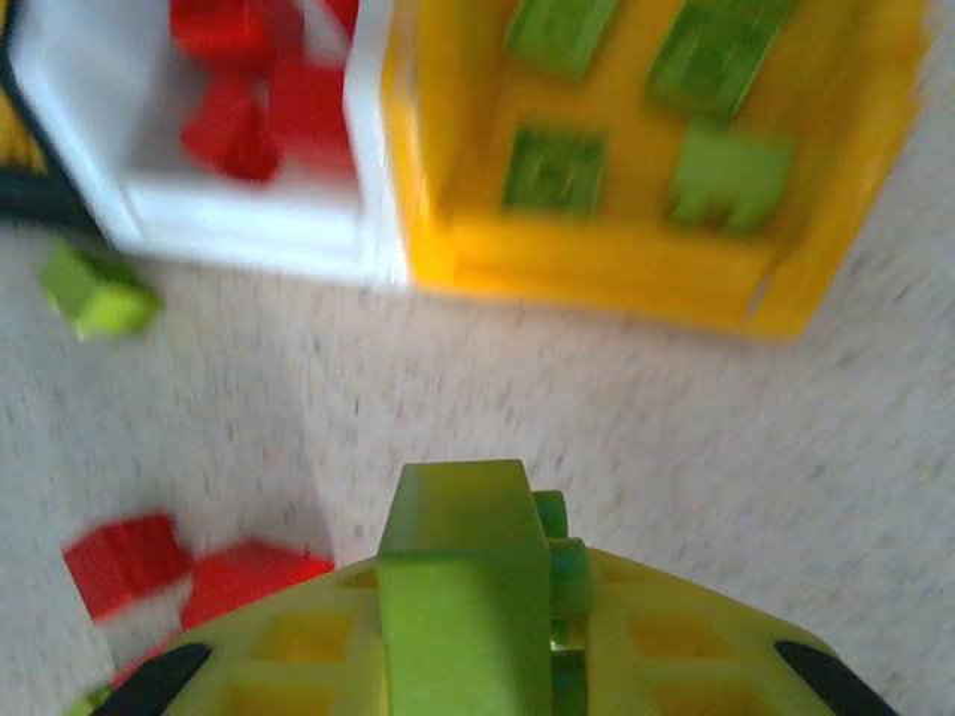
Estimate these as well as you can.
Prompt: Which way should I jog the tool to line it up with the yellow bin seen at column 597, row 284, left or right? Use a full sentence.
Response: To bring the tool in line with the yellow bin seen at column 597, row 284, nudge it right.

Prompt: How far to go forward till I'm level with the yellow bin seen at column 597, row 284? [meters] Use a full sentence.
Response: The approach-axis offset between the TCP and the yellow bin seen at column 597, row 284 is 0.099 meters.

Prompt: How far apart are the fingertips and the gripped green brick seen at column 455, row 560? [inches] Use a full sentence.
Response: The Euclidean distance from the gripper fingertips to the gripped green brick seen at column 455, row 560 is 1.1 inches.

